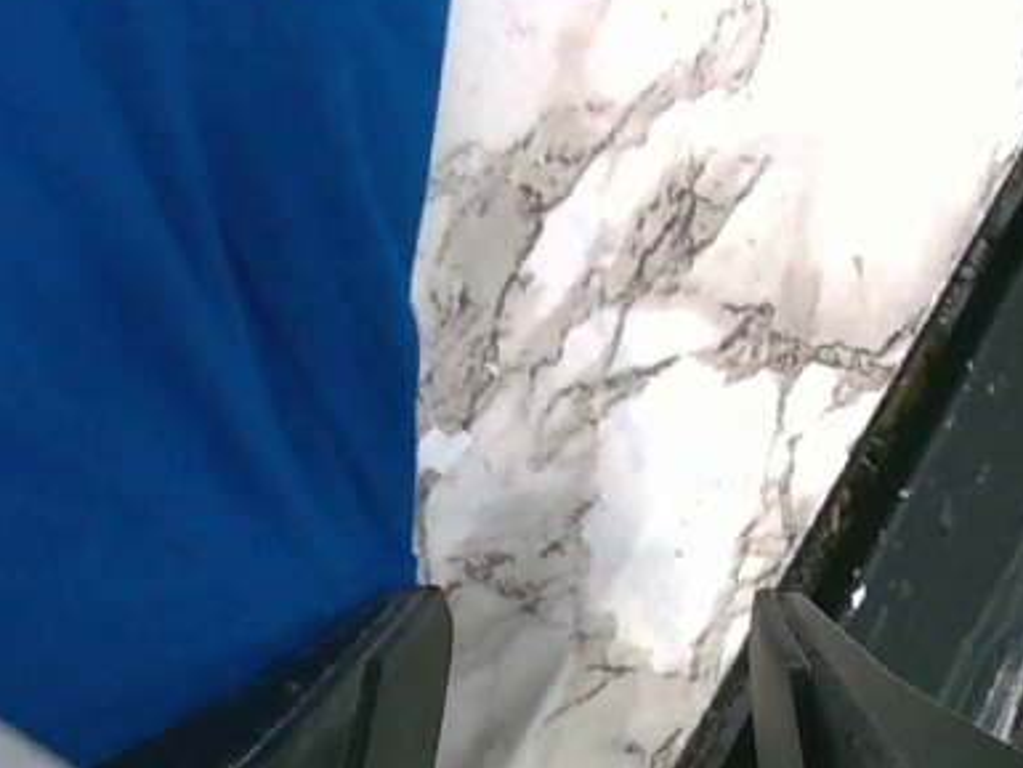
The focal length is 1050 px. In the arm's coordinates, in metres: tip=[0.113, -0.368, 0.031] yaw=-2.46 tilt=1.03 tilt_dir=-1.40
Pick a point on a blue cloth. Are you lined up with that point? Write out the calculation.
Blue cloth: pixel (110, 81)
Spot straight below the gripper: (515, 601)
Gap right in the picture ≈ -0.060 m
Gap up in the picture ≈ 0.067 m
Picture right, in the arm's axes = (cos(yaw), sin(yaw)) = (cos(-2.46), sin(-2.46)) = (-0.777, -0.630)
Picture up, in the arm's axes = (-sin(yaw), cos(yaw)) = (0.630, -0.777)
Move = gap right * picture right + gap up * picture up = -0.060 * (-0.777, -0.630) + 0.067 * (0.630, -0.777) = (0.089, -0.014) m
Target = tip + move = (0.113, -0.368) + (0.089, -0.014) = (0.202, -0.382) m
Distance to move = sqrt(0.089^2 + (-0.014)^2) = 0.090 m
Lined up (within 0.02 m)? 0.090 >= 0.02, so no
